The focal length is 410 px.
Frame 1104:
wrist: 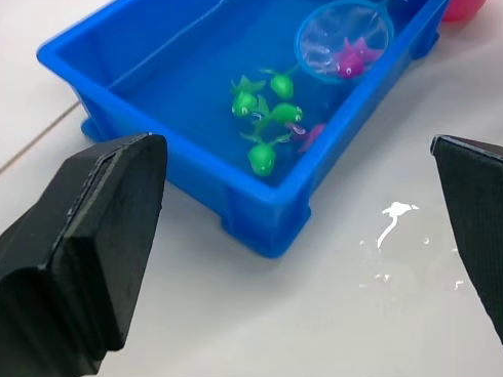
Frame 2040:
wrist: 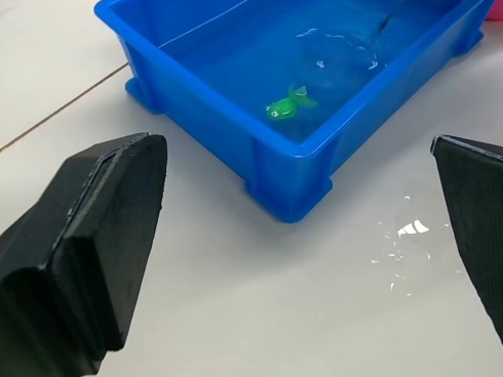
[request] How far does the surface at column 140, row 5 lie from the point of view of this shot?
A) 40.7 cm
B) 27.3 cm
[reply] B
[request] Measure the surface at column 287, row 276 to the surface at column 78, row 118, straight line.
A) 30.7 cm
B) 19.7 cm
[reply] B
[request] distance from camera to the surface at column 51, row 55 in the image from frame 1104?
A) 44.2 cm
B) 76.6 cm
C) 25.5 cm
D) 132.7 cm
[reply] C
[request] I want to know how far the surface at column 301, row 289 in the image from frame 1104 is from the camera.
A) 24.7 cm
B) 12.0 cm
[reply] A
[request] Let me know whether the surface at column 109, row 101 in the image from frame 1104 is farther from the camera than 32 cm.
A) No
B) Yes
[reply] A
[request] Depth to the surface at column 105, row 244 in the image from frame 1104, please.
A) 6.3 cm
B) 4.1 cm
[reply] A
